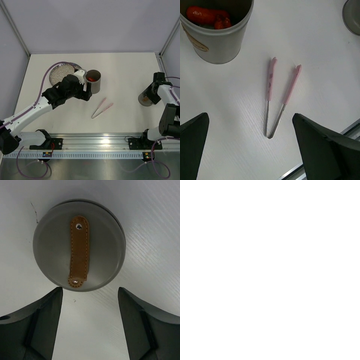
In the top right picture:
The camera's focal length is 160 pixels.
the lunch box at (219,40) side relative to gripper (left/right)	Left
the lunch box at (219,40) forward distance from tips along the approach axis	12 cm
